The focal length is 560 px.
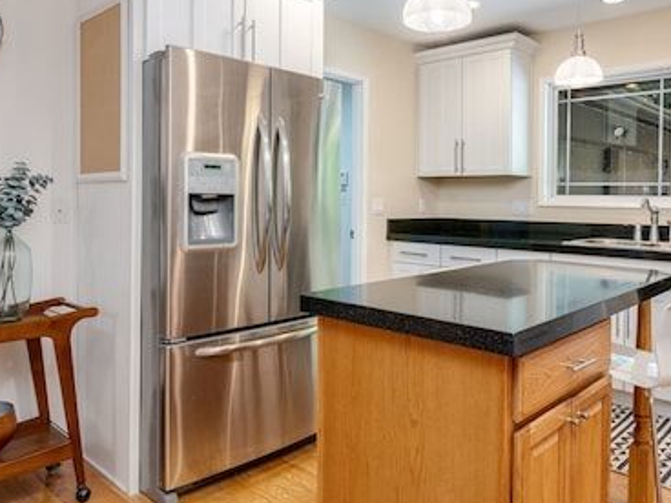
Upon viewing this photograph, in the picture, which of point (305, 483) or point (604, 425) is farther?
point (305, 483)

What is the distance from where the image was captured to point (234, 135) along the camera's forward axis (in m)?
2.52

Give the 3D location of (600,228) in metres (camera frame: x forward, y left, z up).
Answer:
(3.72, -1.87, 0.16)

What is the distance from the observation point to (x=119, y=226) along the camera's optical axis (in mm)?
2557

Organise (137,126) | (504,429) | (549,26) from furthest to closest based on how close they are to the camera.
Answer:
(549,26)
(137,126)
(504,429)

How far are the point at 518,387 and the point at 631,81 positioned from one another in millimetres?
3170

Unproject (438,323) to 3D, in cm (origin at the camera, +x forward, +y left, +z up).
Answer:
(134, -25, -17)

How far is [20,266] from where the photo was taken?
2474 mm

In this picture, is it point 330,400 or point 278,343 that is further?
point 278,343

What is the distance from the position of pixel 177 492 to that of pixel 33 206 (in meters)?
1.39

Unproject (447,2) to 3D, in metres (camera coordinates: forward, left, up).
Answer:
(1.63, -0.34, 0.76)

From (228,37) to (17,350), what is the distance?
5.76 feet

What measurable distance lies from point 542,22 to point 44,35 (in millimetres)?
3051

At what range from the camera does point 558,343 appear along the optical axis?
1.46 metres

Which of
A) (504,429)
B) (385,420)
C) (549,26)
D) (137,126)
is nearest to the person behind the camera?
(504,429)

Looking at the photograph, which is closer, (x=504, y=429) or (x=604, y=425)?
(x=504, y=429)

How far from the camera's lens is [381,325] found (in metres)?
1.47

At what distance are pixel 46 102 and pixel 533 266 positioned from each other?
2.37 meters

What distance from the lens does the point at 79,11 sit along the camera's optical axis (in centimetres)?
277

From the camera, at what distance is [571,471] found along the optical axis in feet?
5.09

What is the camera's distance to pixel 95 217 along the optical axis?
8.92ft

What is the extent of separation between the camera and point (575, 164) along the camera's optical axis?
398 centimetres

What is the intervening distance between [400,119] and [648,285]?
9.43 feet
